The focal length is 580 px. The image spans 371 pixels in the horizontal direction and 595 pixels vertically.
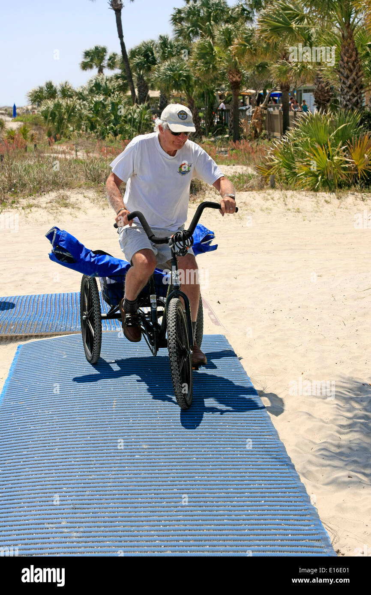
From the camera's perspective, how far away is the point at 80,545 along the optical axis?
262cm

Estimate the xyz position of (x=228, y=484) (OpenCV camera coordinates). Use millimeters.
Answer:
(235, 1011, 3121)

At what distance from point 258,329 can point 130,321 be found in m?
2.02

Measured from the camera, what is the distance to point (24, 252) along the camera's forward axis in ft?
29.9

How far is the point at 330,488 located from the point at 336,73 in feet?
42.6

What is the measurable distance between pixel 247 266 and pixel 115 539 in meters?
5.73

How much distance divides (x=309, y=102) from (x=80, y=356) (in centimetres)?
3817

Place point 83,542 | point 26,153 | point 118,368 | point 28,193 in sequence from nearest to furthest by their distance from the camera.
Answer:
point 83,542, point 118,368, point 28,193, point 26,153

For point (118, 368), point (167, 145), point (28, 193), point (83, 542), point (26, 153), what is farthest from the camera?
point (26, 153)

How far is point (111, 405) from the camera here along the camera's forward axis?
13.1 ft

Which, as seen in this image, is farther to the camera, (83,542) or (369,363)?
(369,363)

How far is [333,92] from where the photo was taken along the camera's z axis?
860 inches

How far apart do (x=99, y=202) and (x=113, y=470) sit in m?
9.62

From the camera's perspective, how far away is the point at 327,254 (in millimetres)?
8594

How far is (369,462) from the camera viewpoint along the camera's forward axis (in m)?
3.49

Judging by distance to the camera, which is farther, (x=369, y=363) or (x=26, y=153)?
(x=26, y=153)

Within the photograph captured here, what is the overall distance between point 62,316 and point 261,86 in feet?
109

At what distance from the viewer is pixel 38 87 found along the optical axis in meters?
35.8

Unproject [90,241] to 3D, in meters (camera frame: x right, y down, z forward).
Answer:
(-1.58, -0.92, 9.55)

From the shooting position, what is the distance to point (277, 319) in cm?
595

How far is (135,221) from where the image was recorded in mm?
4137

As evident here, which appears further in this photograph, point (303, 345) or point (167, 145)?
point (303, 345)

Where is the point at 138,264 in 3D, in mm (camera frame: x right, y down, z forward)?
(-313, -218, 3846)
